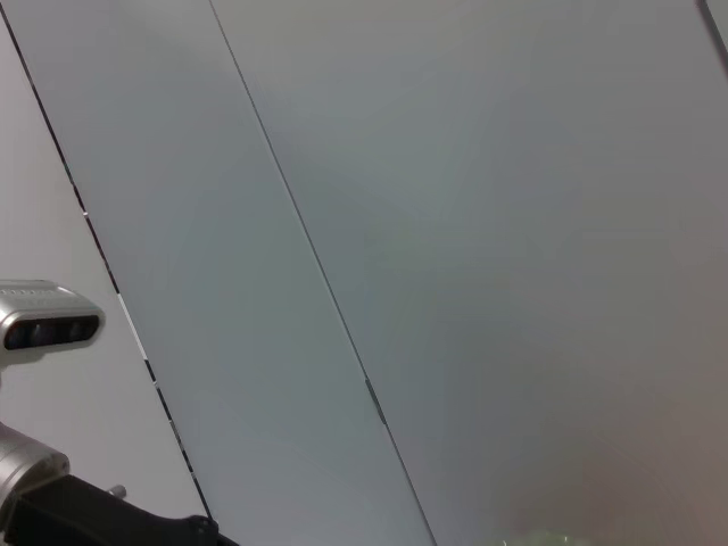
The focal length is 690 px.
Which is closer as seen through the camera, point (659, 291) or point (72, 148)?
point (659, 291)

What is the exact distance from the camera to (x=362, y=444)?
703mm

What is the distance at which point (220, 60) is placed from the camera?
0.69m

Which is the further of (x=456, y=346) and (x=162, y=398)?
(x=162, y=398)

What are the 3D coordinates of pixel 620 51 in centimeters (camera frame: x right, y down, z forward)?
(15.7, -14.0, 43.8)

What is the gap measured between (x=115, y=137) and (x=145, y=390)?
33.8cm

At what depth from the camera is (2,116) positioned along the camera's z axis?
915 millimetres

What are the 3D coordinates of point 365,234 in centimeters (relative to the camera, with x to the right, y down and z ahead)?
(-0.5, -3.6, 62.2)

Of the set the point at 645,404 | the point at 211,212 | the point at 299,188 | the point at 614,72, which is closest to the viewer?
the point at 614,72

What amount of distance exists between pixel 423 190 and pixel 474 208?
0.05m

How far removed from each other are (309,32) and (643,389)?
1.302 feet

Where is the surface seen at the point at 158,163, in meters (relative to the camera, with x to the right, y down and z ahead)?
(-0.248, -0.130, 0.806)

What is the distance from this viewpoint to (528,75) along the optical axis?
1.581ft

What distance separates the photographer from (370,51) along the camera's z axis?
0.56 meters

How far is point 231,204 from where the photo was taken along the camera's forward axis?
29.05 inches

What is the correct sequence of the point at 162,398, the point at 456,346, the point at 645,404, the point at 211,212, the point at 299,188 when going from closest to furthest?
1. the point at 645,404
2. the point at 456,346
3. the point at 299,188
4. the point at 211,212
5. the point at 162,398

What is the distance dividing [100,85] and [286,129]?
324 millimetres

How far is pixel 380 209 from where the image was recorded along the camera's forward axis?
603mm

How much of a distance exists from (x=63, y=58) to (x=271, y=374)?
488mm

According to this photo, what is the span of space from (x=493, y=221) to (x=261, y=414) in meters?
0.41

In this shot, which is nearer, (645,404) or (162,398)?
(645,404)

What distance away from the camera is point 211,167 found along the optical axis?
2.443 ft

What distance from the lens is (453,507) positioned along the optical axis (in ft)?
2.11
